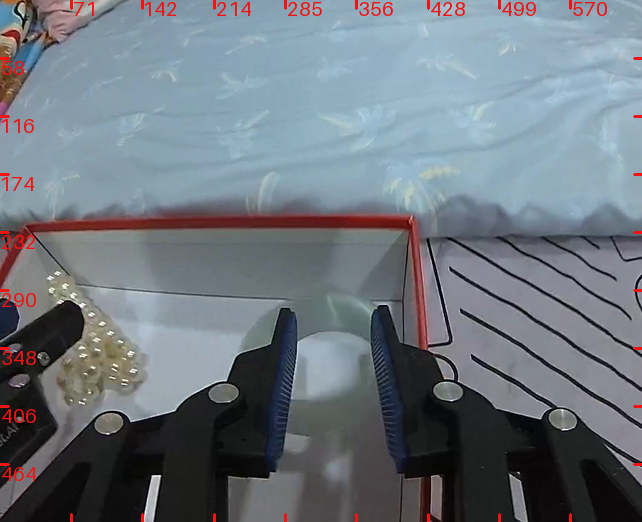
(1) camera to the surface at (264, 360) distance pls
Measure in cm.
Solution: 9.7 cm
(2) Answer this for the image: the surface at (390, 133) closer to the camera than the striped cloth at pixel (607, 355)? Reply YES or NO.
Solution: NO
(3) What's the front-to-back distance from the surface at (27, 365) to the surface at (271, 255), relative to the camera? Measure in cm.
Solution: 7.9 cm
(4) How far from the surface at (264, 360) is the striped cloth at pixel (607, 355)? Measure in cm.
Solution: 18.1 cm
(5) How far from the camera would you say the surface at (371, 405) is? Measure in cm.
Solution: 17.1 cm
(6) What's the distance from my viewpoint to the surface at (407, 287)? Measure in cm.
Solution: 16.8 cm
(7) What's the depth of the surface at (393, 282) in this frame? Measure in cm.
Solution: 18.7 cm
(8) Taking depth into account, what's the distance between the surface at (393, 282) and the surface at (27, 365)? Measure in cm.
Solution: 16.5 cm
